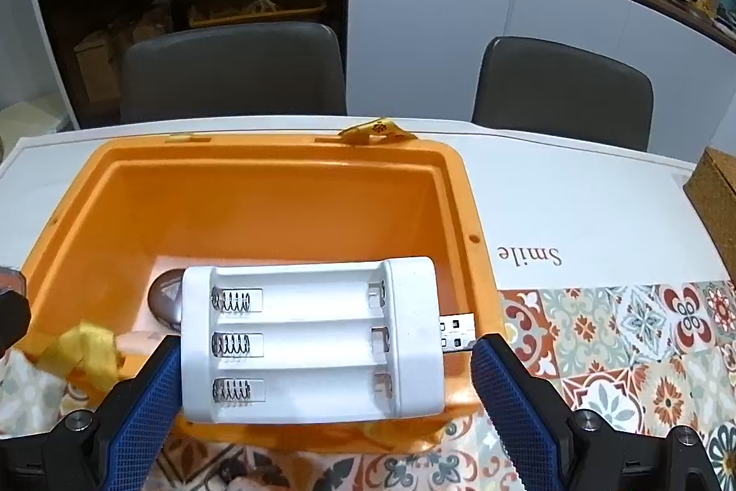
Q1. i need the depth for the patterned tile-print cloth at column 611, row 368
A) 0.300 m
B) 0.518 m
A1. A) 0.300 m

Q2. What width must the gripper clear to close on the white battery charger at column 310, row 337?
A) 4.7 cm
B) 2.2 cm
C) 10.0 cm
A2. A) 4.7 cm

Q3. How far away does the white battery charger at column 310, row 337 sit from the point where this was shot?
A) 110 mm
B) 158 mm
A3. A) 110 mm

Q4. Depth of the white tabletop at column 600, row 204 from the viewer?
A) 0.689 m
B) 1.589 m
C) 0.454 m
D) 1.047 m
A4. C) 0.454 m

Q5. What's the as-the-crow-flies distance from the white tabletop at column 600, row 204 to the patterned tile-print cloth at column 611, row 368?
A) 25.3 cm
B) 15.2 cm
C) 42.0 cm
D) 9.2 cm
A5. A) 25.3 cm

